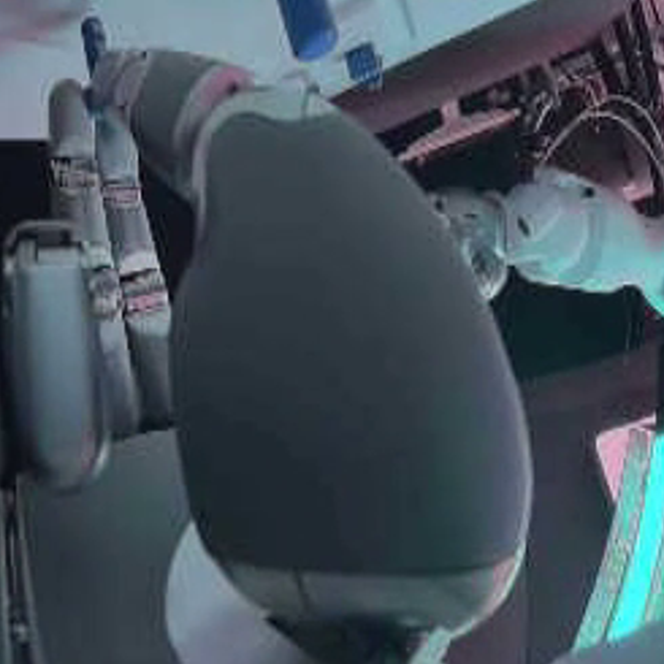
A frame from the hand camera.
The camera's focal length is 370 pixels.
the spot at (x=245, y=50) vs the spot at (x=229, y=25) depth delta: 3.2cm
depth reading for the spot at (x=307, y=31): 9.3cm
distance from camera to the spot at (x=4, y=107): 10.9cm
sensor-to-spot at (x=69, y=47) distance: 9.9cm
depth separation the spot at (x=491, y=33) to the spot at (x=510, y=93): 108.5cm
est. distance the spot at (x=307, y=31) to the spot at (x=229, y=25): 8.1cm
